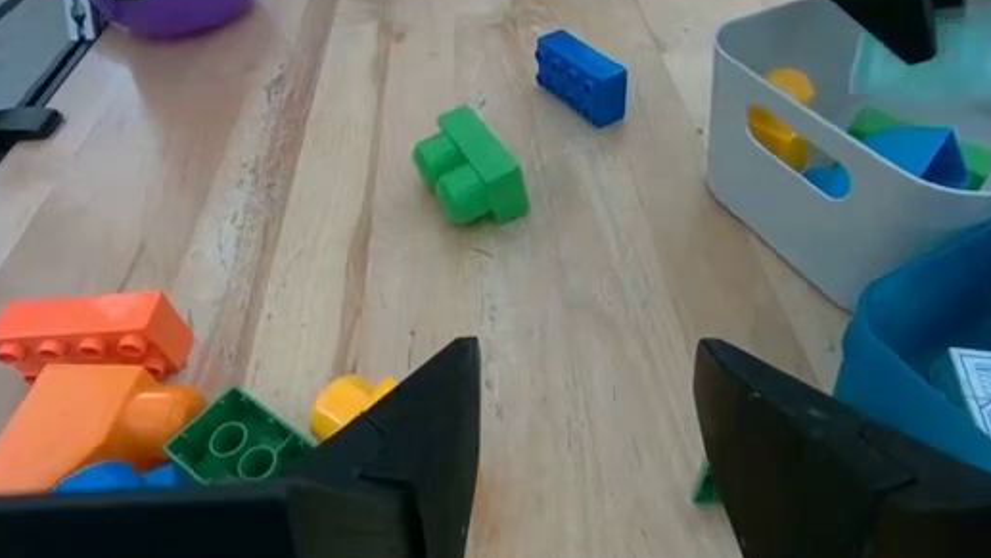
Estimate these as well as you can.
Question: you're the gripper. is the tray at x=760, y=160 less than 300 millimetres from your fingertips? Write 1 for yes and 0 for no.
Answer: 1

